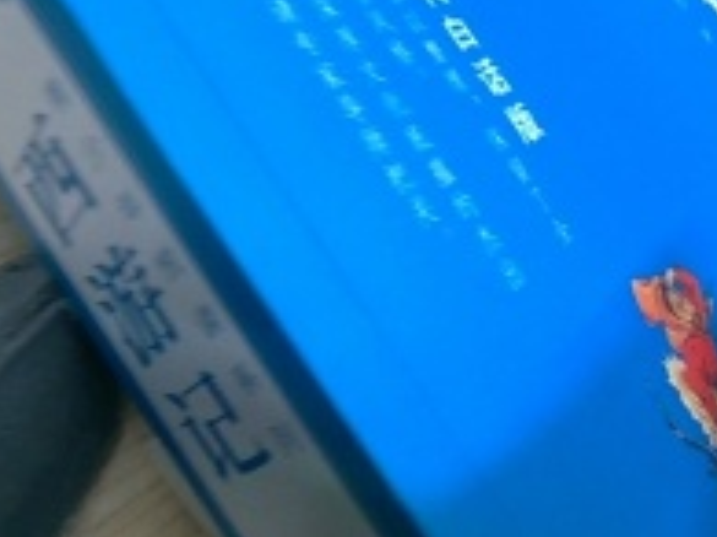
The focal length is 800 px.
- Along the viewing direction, how far away is the cover near (465, 159) in mm?
- 81 millimetres
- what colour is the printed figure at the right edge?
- red and orange
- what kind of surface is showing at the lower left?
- pale wood
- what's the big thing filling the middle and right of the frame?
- a book
